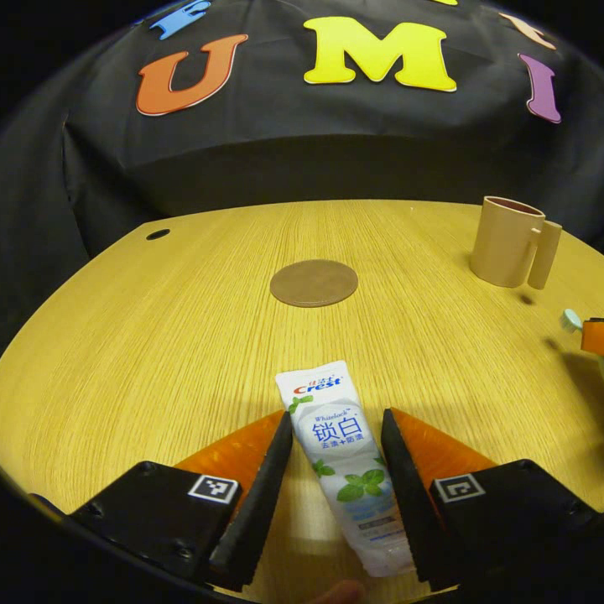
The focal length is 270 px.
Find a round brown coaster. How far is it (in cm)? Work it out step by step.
Location: (311, 283)
Edges: (270, 283), (356, 283)
Apparent size = 356 − 270 = 86 px
Real size ≈ 9.4 cm
Depth = focal length × real size / apparent size = 270 × 9.4 / 86 = 29.5 cm
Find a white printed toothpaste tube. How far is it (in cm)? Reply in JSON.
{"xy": [348, 481], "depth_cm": 10.8}
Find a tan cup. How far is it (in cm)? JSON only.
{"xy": [516, 244], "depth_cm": 22.5}
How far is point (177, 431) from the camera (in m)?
0.139
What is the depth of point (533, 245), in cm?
22.2
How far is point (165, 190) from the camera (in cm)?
49.9
